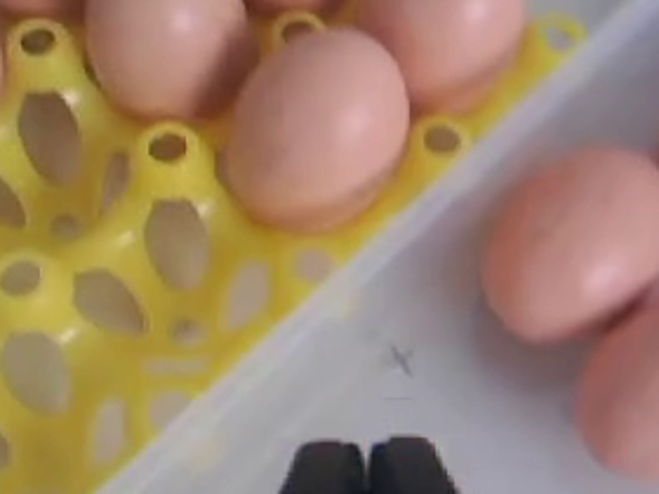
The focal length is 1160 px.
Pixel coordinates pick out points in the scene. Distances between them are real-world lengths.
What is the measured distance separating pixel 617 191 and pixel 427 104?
0.172 ft

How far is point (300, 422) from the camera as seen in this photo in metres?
0.307

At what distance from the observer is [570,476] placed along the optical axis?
0.299 m

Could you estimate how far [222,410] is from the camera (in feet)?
0.998

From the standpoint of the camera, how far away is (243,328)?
288 mm

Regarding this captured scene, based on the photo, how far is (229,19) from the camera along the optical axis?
28.8 cm

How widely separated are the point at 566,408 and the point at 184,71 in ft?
0.432

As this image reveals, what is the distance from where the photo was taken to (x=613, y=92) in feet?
1.126

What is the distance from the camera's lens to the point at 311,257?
28.4 cm

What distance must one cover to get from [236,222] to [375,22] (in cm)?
6.2

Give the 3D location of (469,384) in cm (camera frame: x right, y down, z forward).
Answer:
(3.7, 3.7, 30.9)

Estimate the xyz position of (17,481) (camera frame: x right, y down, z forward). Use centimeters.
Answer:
(-7.6, 5.7, 28.9)

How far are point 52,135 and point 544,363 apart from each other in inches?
5.73

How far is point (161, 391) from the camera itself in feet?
0.896

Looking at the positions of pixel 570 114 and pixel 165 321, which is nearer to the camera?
pixel 165 321

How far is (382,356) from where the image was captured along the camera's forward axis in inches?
12.33

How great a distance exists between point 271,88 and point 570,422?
11.7 centimetres

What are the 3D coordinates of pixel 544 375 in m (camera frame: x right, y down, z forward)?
(0.057, 0.034, 0.309)

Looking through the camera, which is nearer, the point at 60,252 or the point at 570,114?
the point at 60,252

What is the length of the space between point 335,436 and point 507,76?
0.105 meters

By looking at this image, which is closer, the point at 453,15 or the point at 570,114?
the point at 453,15
